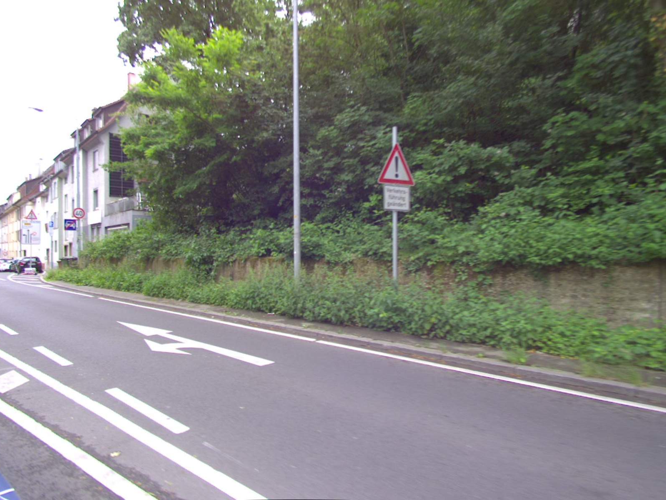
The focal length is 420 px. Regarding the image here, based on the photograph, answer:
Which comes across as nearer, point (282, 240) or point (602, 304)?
point (602, 304)

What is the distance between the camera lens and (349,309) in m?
7.69

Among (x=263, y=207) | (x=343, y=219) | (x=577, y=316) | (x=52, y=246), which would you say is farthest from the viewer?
(x=52, y=246)

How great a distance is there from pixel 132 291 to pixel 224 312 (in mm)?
6422

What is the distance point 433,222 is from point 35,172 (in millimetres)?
79464

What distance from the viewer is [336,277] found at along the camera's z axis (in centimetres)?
935

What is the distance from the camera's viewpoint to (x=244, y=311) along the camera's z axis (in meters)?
9.69

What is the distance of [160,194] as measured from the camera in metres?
19.7

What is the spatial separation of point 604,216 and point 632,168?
933 mm

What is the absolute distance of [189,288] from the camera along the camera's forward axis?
1201 centimetres

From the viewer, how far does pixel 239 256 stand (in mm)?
12103

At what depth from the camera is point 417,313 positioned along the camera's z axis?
6.93 m

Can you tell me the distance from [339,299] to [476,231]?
3.14 meters

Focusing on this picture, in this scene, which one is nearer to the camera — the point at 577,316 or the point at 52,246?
the point at 577,316

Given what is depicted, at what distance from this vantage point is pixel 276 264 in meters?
10.8

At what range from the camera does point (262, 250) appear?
11288 mm

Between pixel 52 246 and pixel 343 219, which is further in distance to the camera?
pixel 52 246

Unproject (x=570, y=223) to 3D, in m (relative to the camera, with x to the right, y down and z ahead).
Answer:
(3.78, -0.42, 6.98)

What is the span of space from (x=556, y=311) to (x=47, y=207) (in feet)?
176

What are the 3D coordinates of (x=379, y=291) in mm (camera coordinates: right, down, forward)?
(935, 822, 8634)

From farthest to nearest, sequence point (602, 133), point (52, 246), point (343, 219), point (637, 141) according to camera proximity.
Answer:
point (52, 246) → point (343, 219) → point (602, 133) → point (637, 141)

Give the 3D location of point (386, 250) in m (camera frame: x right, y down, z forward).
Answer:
(1.06, 0.00, 8.51)

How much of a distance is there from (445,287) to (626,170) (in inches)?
136
